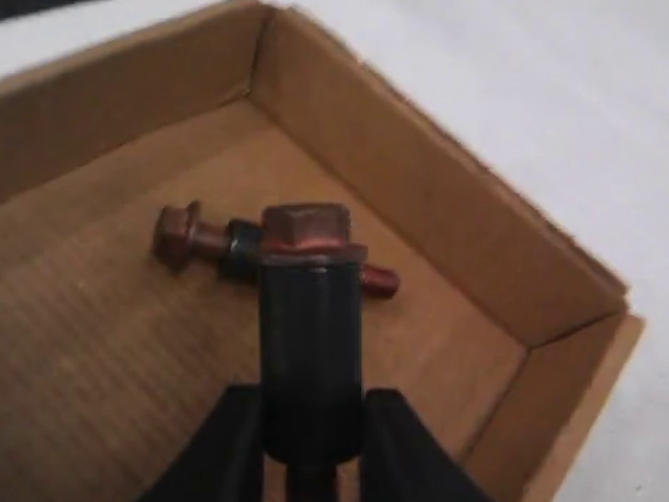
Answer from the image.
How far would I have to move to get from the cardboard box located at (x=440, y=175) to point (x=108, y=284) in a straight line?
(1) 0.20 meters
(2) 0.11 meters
(2)

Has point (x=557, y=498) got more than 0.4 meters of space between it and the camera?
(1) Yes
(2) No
(2)

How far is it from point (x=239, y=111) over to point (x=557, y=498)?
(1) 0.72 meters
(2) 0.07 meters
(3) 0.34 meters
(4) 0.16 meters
(4)

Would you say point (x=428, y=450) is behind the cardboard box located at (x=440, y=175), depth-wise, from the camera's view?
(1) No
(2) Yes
(1)

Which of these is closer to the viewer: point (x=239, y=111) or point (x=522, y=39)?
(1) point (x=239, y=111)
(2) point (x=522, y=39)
(1)

